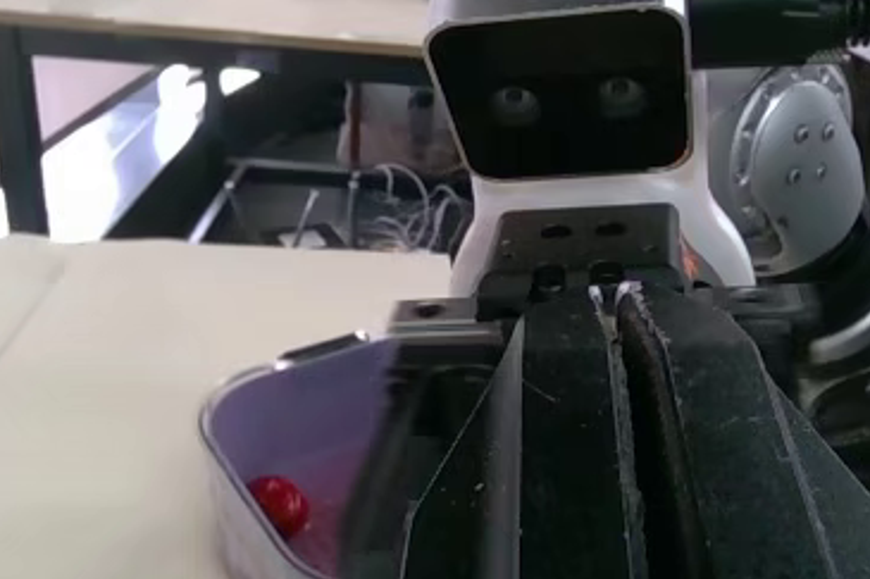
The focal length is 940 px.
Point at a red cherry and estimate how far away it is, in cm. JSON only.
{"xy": [296, 508], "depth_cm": 39.8}
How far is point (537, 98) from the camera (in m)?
0.157
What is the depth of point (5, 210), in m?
1.238
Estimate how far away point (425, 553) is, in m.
0.063
